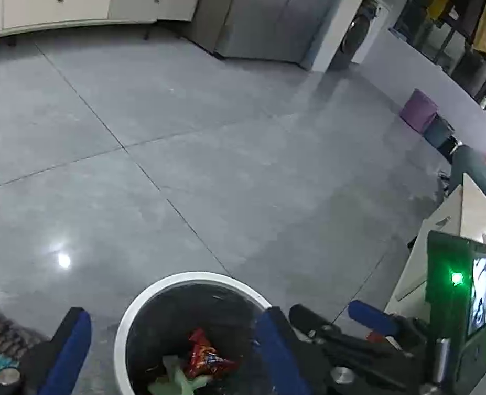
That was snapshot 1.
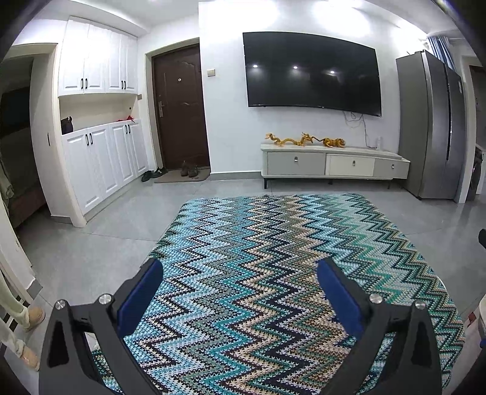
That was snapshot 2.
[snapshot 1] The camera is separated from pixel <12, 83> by 38.9 inches.
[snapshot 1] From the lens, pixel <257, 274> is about 32.9 inches away.
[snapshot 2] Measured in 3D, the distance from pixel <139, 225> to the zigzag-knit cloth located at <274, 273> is 57.0 inches.
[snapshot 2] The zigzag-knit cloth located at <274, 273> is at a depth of 11.9 inches.
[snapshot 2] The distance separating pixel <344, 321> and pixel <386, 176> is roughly 89.9 inches.
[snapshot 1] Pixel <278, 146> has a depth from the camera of 53.9 inches.
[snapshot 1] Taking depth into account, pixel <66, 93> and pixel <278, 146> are 35.0 inches apart.
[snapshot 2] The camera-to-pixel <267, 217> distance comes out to 18.7 inches.
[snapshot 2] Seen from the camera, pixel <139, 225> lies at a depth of 55.9 inches.
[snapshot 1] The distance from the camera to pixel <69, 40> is 55.3 inches.
